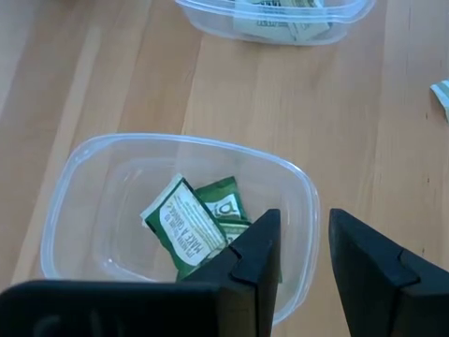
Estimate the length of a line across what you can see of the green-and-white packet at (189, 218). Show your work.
True size ≈ 3.7 cm
Edge pixels: (160, 240), (206, 207)
Size in the image = √((206 − 160)² + (240 − 207)²) = 57 px
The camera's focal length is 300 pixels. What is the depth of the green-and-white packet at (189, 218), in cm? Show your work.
Distance from the camera = focal length × true size ÷ size in the image = 300 × 3.7 ÷ 57 = 19.5 cm
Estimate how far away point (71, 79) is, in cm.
23.2
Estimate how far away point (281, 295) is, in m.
0.20
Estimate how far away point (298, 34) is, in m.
0.23
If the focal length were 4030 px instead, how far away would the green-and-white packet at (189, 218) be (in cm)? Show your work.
Distance from the camera = focal length × true size ÷ size in the image = 4030 × 3.7 ÷ 57 = 261.6 cm
